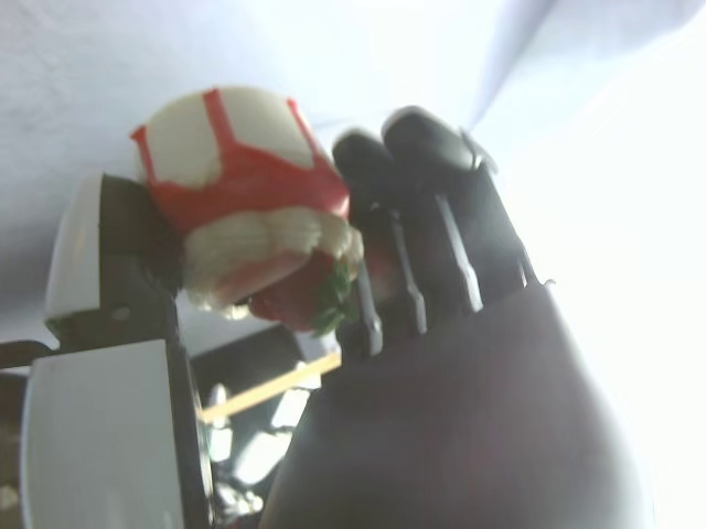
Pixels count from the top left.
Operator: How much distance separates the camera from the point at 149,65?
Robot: 18.6 centimeters
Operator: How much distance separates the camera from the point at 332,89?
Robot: 26.1 centimeters
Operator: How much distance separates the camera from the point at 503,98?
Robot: 35.6 centimeters
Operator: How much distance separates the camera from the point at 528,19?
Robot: 28.1 centimeters
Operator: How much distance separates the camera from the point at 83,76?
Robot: 17.6 centimeters
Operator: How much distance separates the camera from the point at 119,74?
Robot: 18.3 centimeters
